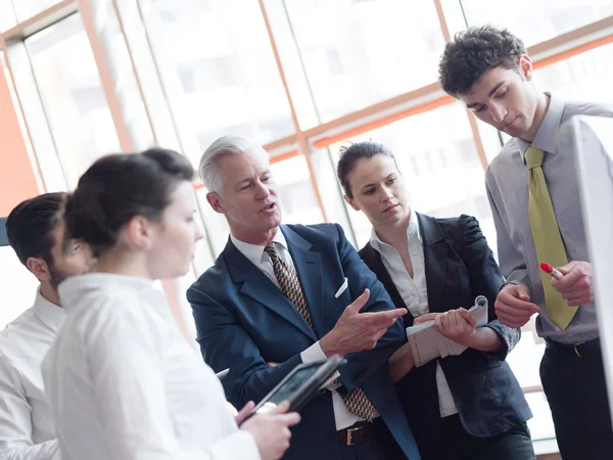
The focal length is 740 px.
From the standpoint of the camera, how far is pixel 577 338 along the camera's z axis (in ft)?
7.65

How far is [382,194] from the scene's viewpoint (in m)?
2.71

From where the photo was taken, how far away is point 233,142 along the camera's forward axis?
8.24 ft

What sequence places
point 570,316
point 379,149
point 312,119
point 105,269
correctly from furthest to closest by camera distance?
1. point 312,119
2. point 379,149
3. point 570,316
4. point 105,269

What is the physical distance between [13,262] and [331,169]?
7.20 feet

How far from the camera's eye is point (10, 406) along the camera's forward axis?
2.25 meters

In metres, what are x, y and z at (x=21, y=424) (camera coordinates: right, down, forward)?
(-0.87, 0.59, 2.24)

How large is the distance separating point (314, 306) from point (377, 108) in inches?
77.0

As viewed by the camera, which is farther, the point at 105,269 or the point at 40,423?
the point at 40,423

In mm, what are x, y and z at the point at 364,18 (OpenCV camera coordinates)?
(336, -1228, 4281)

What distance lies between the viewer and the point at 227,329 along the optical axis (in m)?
2.35

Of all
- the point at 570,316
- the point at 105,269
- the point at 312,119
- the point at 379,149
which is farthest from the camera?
the point at 312,119

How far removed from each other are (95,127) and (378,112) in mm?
2573

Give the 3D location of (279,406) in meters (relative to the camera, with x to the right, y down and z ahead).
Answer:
(-0.06, 0.39, 1.61)

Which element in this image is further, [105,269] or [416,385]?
[416,385]

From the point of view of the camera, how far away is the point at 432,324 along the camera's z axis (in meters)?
2.33

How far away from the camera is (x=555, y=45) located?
11.4ft

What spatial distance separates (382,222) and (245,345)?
75 cm

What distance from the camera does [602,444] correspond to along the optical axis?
2.34 metres

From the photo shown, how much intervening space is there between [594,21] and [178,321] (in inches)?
130

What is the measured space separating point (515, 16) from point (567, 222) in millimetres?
1768

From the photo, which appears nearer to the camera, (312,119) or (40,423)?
(40,423)

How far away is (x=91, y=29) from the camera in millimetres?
5055
